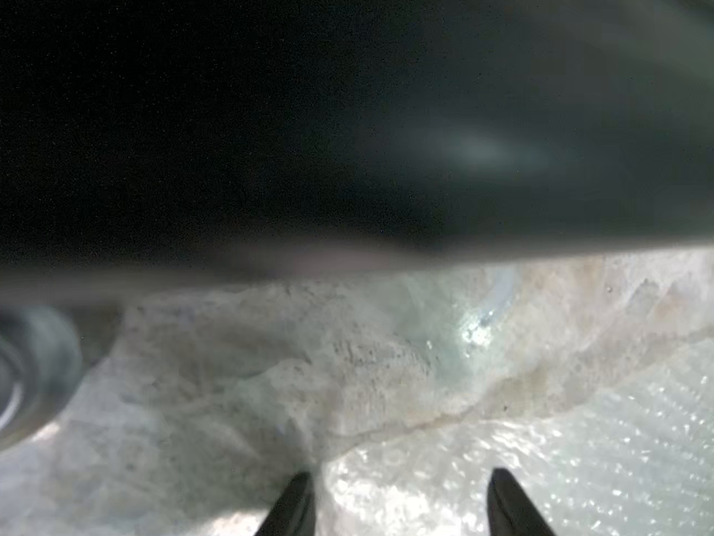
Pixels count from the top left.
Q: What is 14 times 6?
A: 14 times 6 is 84.
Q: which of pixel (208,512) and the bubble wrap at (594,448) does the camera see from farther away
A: the bubble wrap at (594,448)
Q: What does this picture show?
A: It shows a close-up from a gripper camera of a mottled stone-like surface and some bubbly clear plastic, with a dark blurry object covering the upper part.
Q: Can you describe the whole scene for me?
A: A large, dark, blurry object fills the top of the view, very close to the camera. Below it is a mottled grey and beige surface, with shiny, textured clear plastic that looks like bubble wrap at the lower right. Part of a round grey object shows at the left edge, and two dark gripper tips poke up from the bottom.
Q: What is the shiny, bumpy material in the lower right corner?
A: It looks like a sheet of clear bubble wrap.
